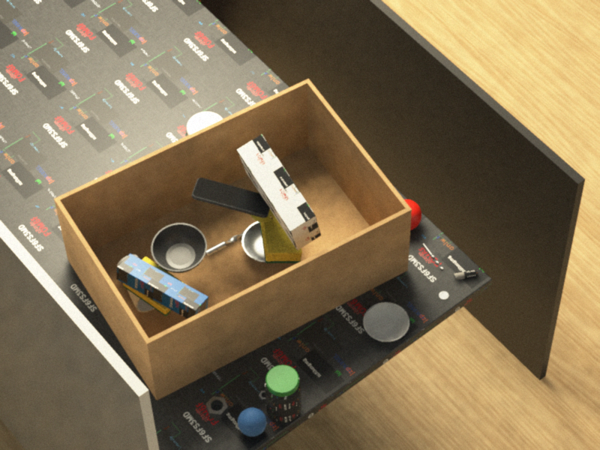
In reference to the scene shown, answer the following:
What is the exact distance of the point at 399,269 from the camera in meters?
3.596

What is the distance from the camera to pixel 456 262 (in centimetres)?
362.7

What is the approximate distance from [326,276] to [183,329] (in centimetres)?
33.0

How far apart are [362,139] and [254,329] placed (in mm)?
960

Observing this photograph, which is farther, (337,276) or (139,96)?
(139,96)

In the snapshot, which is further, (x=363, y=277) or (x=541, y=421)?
(x=541, y=421)

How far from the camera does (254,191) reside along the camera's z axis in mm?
3739

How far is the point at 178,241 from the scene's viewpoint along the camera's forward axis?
3.563 meters

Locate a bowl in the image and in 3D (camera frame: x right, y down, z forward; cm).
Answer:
[386,322], at (17.9, 20.0, 354.1)

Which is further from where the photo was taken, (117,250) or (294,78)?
(294,78)

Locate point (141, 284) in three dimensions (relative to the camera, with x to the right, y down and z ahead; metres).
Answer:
(-0.319, 0.120, 3.454)

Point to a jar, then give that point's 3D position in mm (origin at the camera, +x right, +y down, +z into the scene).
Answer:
(283, 394), at (-33, 327, 3321)

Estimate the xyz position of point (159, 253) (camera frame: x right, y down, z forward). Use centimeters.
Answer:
(-29.0, 5.9, 353.9)

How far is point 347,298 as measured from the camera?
356.7cm

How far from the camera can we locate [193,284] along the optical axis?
3603 millimetres

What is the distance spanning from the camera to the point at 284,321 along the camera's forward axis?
137.52 inches

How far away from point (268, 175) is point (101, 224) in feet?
1.379

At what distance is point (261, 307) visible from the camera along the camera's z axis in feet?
11.154

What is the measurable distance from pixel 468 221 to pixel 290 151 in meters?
0.515
